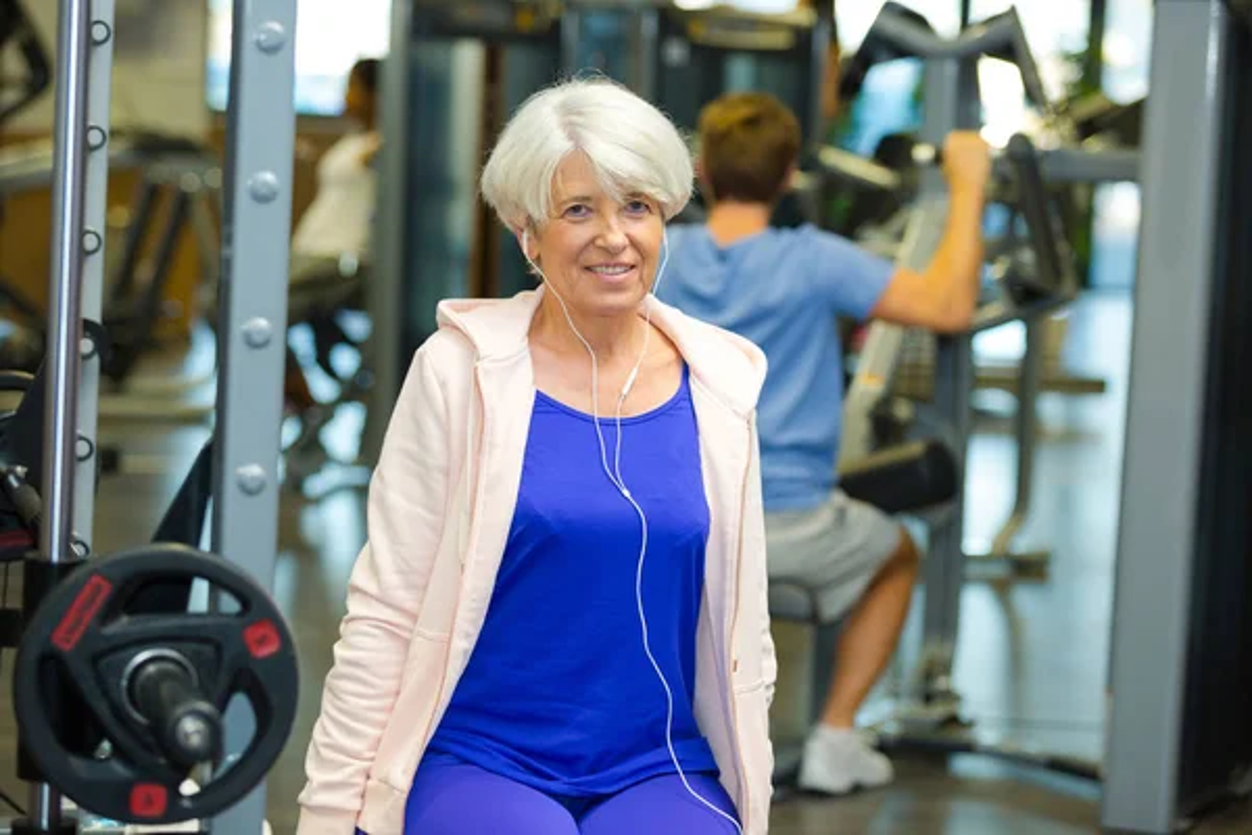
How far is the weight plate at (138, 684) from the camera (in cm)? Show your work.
Edge pixels: (12, 683), (298, 683)
True size ~ 23.0 cm
Size in the image = 298 - 12 = 286 px
Focal length ~ 3010 px
Distance from the camera = focal length * true size / size in the image = 3010 * 23.0 / 286 = 242.1 cm
